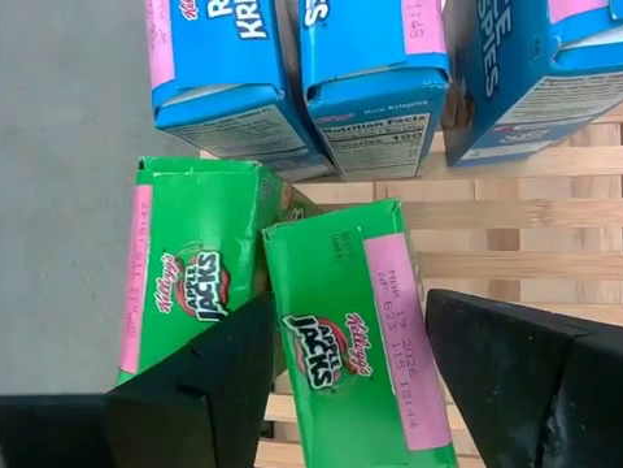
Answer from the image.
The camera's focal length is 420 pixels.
- From the camera's point of view, is pixel (591,406) or pixel (127,89) farther away?
- Pixel (127,89)
- What's nearer the camera in this picture, pixel (343,38) or pixel (534,256)?
- Pixel (343,38)
- What depth does the camera see pixel (379,169) at (centimeters)?
- ~19.9 cm
- I want to know how far pixel (35,96) is from the camera. (in centimeters)
- ~148.6 cm
- the depth at pixel (194,108) (centimeters)?
- ~12.5 cm
